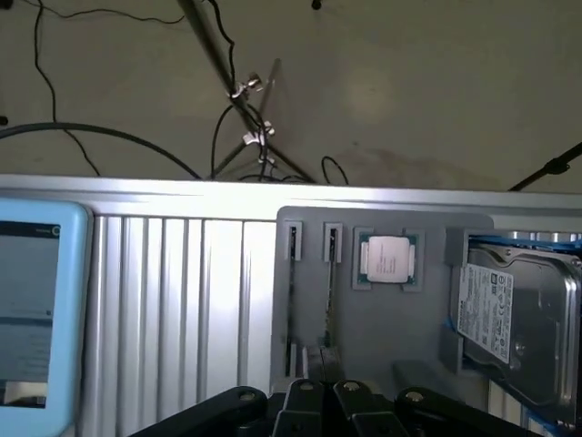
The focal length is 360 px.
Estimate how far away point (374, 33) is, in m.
1.195
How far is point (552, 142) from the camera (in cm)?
119.6
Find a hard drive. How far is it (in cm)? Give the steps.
Position in the image: (536, 366)
Endpoints: (519, 400), (526, 249)
Apparent size = sqrt((526 - 519)**2 + (400 - 249)**2) = 151 px
Actual size ~ 9.9 cm
Distance = focal length * actual size / apparent size = 360 * 9.9 / 151 = 23.6 cm
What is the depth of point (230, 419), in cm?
9.4
